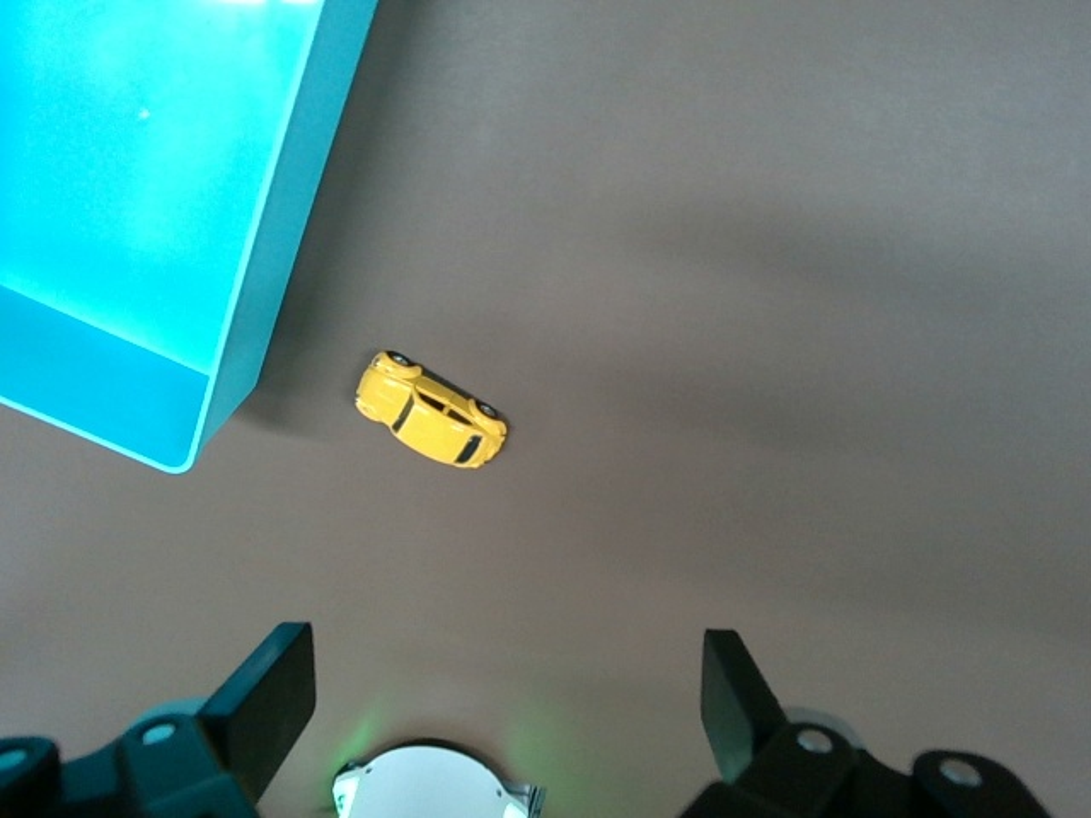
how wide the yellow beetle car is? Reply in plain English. Around 5.0 centimeters across.
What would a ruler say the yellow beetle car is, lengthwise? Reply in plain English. I'd guess 10.4 centimeters.
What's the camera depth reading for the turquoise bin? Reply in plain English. About 40.1 centimeters from the camera.
